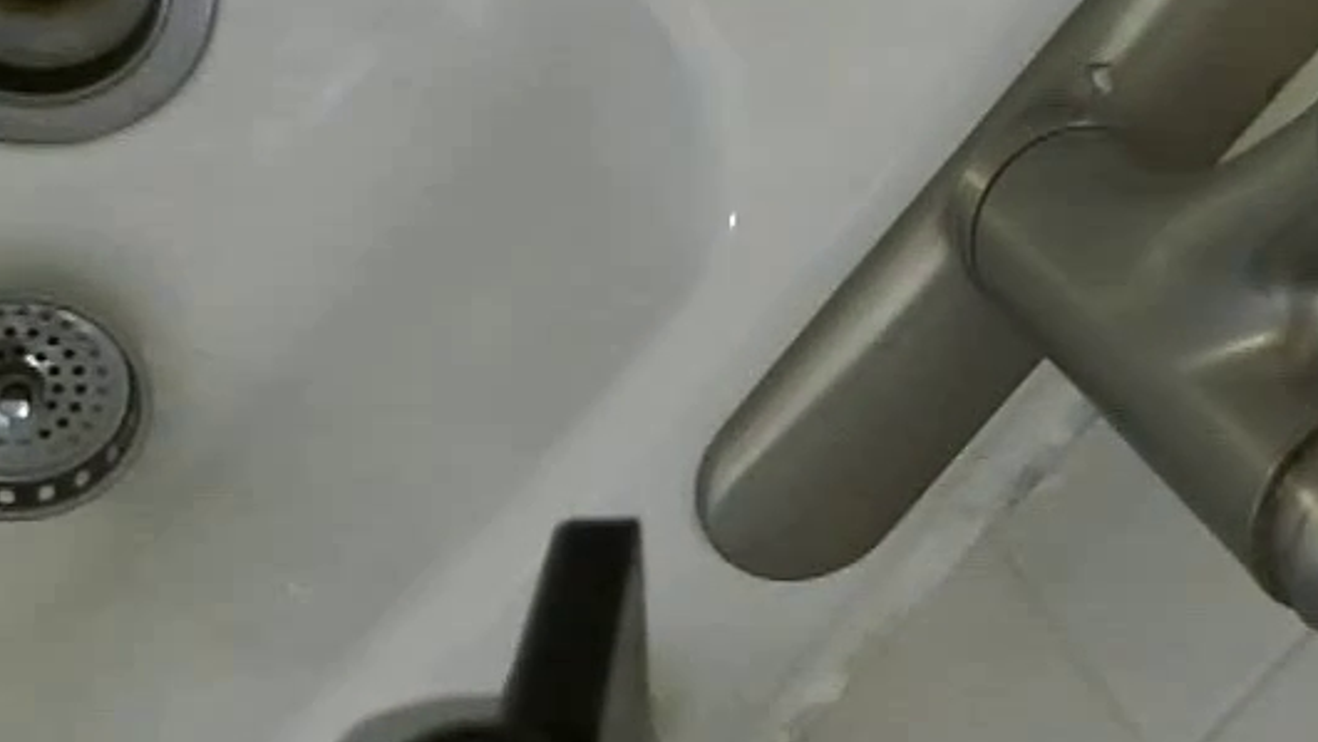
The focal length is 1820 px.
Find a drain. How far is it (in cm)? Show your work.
Position in the image: (11, 385)
Edge pixels: (13, 301), (13, 517)
Size in the image = 517 − 301 = 216 px
Physical size ≈ 7.3 cm
Depth = focal length × physical size / size in the image = 1820 × 7.3 / 216 = 61.5 cm
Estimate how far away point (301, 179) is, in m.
0.616
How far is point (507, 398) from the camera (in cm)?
54.4
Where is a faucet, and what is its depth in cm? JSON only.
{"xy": [1138, 261], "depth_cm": 39.3}
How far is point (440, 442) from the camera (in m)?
0.581
